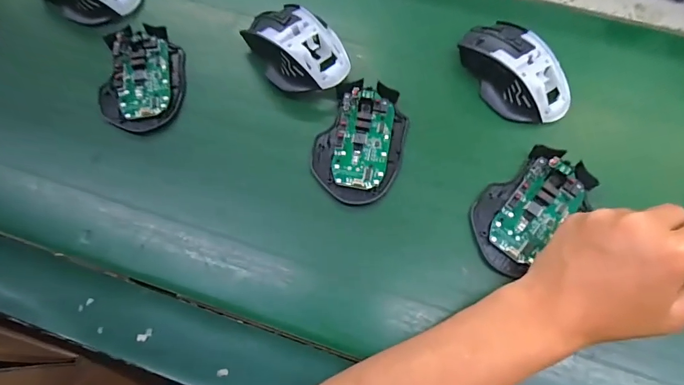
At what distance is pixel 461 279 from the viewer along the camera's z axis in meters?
0.30

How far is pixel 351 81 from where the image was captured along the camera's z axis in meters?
0.36

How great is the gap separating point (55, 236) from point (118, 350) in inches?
4.14

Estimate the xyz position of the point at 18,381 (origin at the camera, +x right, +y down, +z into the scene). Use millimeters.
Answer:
(-211, 123, 256)

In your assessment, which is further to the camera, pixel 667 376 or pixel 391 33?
pixel 391 33

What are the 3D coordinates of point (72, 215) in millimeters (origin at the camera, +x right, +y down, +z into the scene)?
(-215, 18, 313)

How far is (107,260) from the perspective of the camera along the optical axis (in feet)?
0.99

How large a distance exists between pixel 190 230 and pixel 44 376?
0.14 metres

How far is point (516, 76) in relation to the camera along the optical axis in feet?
1.11

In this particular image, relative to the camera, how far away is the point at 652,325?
0.23 m

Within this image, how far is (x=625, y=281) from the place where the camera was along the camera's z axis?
225mm

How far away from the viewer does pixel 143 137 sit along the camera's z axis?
1.134 ft

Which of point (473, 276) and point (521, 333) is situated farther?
point (473, 276)

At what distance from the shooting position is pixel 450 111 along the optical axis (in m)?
0.37

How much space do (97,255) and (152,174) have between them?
3.01 inches

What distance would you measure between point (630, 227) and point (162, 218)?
1.061 feet

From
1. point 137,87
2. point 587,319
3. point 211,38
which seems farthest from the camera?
point 211,38

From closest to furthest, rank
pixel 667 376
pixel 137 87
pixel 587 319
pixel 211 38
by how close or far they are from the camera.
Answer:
1. pixel 587 319
2. pixel 667 376
3. pixel 137 87
4. pixel 211 38

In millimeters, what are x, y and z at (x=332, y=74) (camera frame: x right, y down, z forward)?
(-8, -106, 352)

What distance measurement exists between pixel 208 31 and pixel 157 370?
31.2 cm

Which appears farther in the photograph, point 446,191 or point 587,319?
point 446,191

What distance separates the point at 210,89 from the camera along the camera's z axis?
0.38 metres

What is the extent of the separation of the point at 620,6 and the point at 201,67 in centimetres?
44.7
